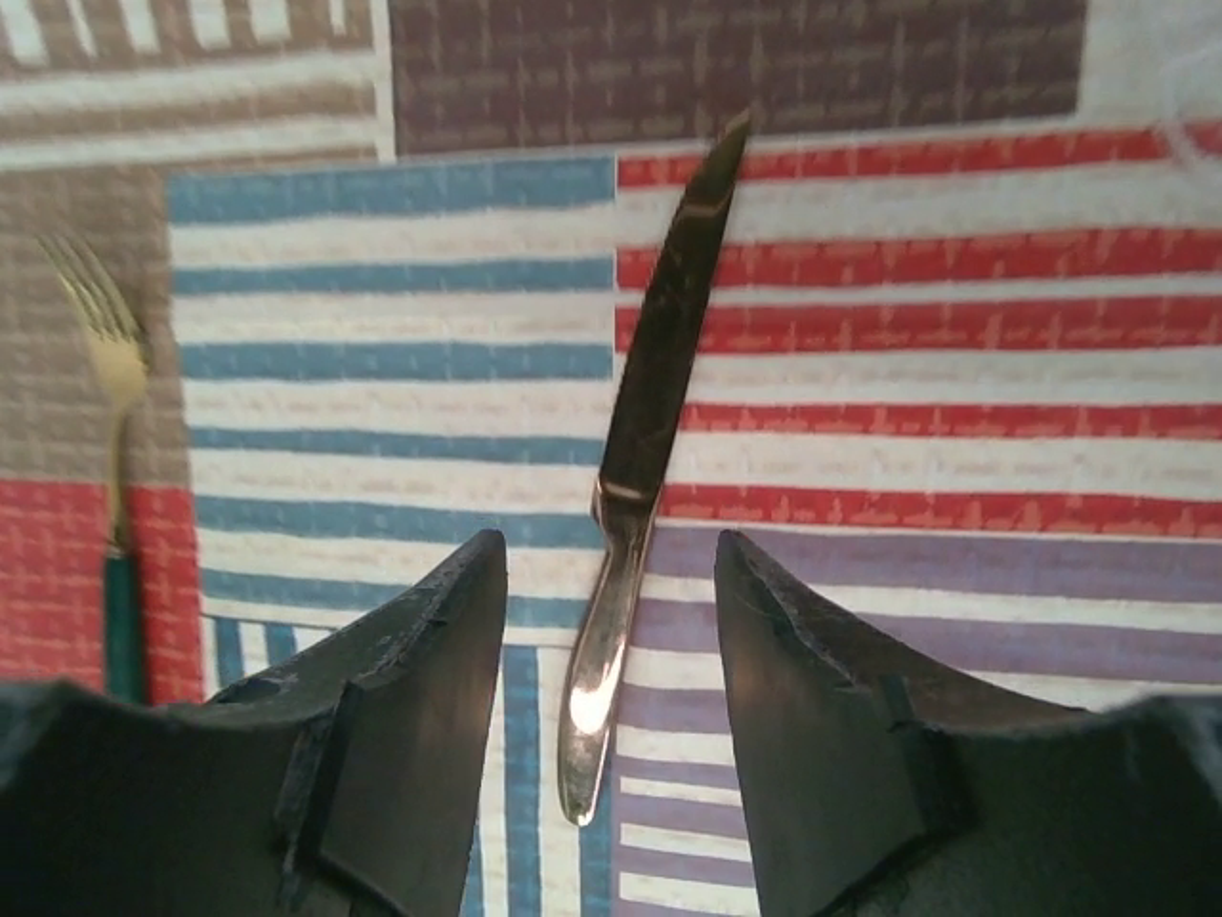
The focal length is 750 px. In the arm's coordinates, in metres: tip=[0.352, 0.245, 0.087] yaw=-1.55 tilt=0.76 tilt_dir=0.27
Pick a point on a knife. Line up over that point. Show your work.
Knife: at (652, 396)
Going straight down, the gripper lands at: (664, 476)
Error right in the picture ≈ -0.004 m
Error up in the picture ≈ 0.023 m
Picture right, in the arm's axes = (cos(yaw), sin(yaw)) = (cos(-1.55), sin(-1.55)) = (0.021, -1.000)
Picture up, in the arm's axes = (-sin(yaw), cos(yaw)) = (1.000, 0.021)
Move = error right × picture right + error up × picture up = -0.004 × (0.021, -1.000) + 0.023 × (1.000, 0.021) = (0.023, 0.004) m
Goal = tip + move = (0.352, 0.245) + (0.023, 0.004) = (0.375, 0.249) m
Length of the move = √(0.023² + 0.004²) = 0.023 m
Lined up already (within 0.02 m)? 0.023 ≥ 0.02, so no
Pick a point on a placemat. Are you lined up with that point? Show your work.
Placemat: at (951, 402)
Going straight down, the gripper lands at: (664, 476)
Error right in the picture ≈ 0.078 m
Error up in the picture ≈ 0.023 m
Picture right, in the arm's axes = (cos(yaw), sin(yaw)) = (cos(-1.55), sin(-1.55)) = (0.021, -1.000)
Picture up, in the arm's axes = (-sin(yaw), cos(yaw)) = (1.000, 0.021)
Move = error right × picture right + error up × picture up = 0.078 × (0.021, -1.000) + 0.023 × (1.000, 0.021) = (0.025, -0.078) m
Goal = tip + move = (0.352, 0.245) + (0.025, -0.078) = (0.377, 0.167) m
Length of the move = √(0.025² + (-0.078)²) = 0.082 m
Lined up (within 0.02 m)? 0.082 ≥ 0.02, so no
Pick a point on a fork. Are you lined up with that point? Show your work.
Fork: at (111, 333)
Going straight down, the gripper lands at: (664, 476)
Error right in the picture ≈ -0.190 m
Error up in the picture ≈ 0.042 m
Picture right, in the arm's axes = (cos(yaw), sin(yaw)) = (cos(-1.55), sin(-1.55)) = (0.021, -1.000)
Picture up, in the arm's axes = (-sin(yaw), cos(yaw)) = (1.000, 0.021)
Move = error right × picture right + error up × picture up = -0.190 × (0.021, -1.000) + 0.042 × (1.000, 0.021) = (0.038, 0.191) m
Goal = tip + move = (0.352, 0.245) + (0.038, 0.191) = (0.390, 0.436) m
Length of the move = √(0.038² + 0.191²) = 0.195 m
Lined up (within 0.02 m)? 0.195 ≥ 0.02, so no
